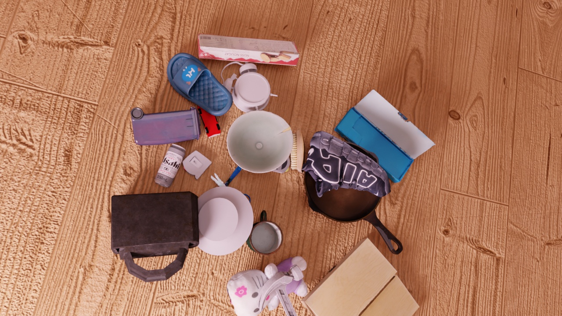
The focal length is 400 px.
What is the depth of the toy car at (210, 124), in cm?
107.8
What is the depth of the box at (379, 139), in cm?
117.1
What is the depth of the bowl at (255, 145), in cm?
107.5
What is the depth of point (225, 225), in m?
0.995
